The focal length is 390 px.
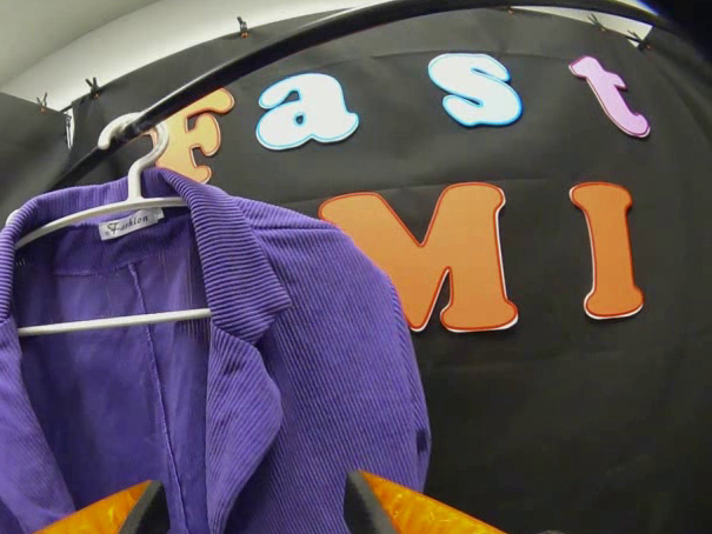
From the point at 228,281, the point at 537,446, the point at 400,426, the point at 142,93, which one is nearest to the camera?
the point at 228,281

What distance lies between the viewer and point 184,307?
0.265 m

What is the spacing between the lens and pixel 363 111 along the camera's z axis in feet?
2.595

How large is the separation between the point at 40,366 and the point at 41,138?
3.627 feet

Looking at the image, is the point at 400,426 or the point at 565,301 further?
the point at 565,301

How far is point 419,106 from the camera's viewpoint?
77.8 centimetres

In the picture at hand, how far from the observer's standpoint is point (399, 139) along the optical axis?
2.509ft

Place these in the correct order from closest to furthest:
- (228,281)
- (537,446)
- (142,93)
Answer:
1. (228,281)
2. (537,446)
3. (142,93)

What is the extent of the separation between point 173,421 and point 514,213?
2.314ft

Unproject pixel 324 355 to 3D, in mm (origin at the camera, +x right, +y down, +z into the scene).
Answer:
(-23, 77, 279)

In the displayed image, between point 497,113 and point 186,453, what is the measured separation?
2.928 ft

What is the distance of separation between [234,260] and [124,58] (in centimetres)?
133.4

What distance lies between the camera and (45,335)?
8.68 inches

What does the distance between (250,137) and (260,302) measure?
69.9 centimetres

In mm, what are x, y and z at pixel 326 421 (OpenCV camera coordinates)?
(-18, 137, 274)

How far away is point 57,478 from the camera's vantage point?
163 mm

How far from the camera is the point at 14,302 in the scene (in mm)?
200

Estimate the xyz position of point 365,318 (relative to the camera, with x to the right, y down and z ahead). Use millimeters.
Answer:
(8, 45, 293)

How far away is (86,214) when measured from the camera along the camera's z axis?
9.46 inches

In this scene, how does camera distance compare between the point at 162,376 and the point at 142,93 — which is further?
the point at 142,93

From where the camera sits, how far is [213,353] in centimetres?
24.5

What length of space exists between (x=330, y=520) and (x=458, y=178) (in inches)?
27.13
